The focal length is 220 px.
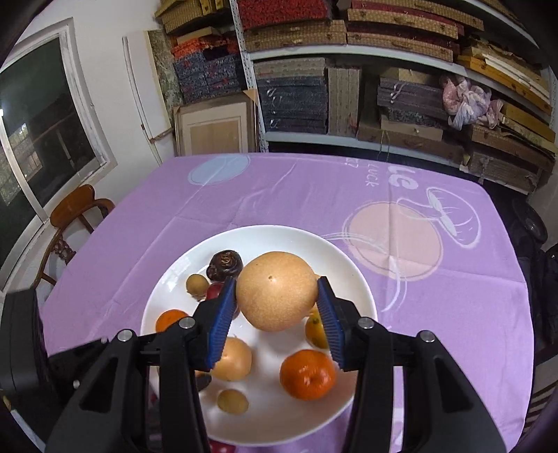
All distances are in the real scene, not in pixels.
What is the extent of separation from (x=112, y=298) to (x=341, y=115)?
3.981 ft

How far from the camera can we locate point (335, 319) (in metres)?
0.081

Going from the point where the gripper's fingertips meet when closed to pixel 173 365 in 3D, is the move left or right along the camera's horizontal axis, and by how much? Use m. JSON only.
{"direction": "left", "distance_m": 0.033}

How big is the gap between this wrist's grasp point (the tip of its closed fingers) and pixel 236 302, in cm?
2.8

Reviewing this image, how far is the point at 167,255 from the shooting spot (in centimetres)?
32.3

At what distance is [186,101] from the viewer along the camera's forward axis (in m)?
1.283

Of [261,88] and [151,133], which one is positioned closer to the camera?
[261,88]

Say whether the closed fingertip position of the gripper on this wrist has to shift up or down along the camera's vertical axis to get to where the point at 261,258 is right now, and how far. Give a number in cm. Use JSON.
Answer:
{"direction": "up", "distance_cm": 2.0}

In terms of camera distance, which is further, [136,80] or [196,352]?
[136,80]

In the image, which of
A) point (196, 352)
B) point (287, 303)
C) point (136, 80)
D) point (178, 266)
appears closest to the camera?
point (196, 352)

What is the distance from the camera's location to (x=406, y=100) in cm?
75.8

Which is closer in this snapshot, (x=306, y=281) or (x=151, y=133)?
(x=306, y=281)

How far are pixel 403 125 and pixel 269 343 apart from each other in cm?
111.6

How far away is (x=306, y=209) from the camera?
353 mm

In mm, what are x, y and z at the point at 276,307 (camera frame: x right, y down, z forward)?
(0, 40, 103)

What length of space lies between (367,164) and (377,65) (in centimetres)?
84.9

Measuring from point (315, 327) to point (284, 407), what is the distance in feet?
0.290

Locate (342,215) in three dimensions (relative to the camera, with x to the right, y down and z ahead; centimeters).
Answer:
(10.8, -2.2, 33.2)

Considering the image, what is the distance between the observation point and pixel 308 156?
489 millimetres

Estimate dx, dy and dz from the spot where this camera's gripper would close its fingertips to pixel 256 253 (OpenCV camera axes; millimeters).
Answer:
(-27, -4, 150)

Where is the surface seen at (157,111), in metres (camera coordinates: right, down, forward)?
(-0.820, -0.819, 1.161)

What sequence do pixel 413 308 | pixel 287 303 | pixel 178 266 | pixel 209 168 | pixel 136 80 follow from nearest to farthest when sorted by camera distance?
pixel 287 303 → pixel 413 308 → pixel 178 266 → pixel 209 168 → pixel 136 80

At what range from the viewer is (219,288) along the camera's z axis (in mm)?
214

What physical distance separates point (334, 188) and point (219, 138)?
1056 millimetres

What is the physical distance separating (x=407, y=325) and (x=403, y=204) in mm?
218

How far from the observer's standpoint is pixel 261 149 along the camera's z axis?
1238mm

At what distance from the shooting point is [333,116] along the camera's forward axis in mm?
1023
